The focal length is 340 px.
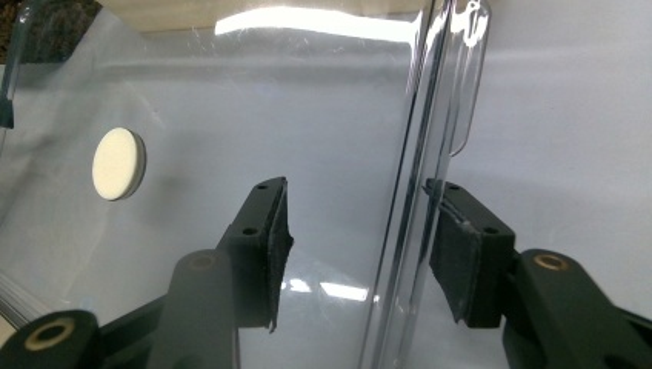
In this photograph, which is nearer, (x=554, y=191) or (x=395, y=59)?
(x=554, y=191)

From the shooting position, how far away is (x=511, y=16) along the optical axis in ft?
0.466

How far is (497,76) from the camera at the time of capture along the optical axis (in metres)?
0.133

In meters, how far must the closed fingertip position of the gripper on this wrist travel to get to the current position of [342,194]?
0.029

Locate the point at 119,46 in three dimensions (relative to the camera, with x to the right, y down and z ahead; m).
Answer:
(-0.169, -0.112, 0.271)

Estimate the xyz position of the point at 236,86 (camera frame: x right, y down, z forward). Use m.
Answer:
(-0.052, -0.056, 0.194)

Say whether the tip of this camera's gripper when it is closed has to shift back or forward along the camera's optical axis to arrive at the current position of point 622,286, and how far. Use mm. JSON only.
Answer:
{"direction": "back", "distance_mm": 18}

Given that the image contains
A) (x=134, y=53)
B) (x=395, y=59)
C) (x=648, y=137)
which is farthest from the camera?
(x=134, y=53)

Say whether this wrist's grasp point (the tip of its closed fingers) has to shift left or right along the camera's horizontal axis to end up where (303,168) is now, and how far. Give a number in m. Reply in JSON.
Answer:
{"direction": "left", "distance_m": 0.019}

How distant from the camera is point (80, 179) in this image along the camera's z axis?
22.3 centimetres

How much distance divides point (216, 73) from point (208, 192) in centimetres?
8.1

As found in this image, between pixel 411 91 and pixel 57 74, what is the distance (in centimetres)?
32.8

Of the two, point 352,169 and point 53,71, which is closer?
point 352,169

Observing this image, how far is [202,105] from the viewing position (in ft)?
0.657

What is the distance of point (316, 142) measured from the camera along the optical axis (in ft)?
0.514

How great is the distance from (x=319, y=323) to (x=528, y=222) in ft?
0.266

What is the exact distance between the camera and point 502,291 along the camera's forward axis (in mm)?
72

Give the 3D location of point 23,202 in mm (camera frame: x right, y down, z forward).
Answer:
(-220, 13, 242)

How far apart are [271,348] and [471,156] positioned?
0.105m

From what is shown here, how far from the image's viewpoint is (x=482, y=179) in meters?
0.120

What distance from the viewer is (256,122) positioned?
0.581ft

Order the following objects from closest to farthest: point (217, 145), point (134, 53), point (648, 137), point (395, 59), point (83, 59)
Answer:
point (648, 137) → point (395, 59) → point (217, 145) → point (134, 53) → point (83, 59)

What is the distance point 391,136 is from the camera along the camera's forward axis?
0.439 ft

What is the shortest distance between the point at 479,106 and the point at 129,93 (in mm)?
231

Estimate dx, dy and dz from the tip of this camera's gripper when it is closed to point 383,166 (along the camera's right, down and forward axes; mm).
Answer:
(13, -13, 16)

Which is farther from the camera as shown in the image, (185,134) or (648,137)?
(185,134)

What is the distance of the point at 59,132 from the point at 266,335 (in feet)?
0.810
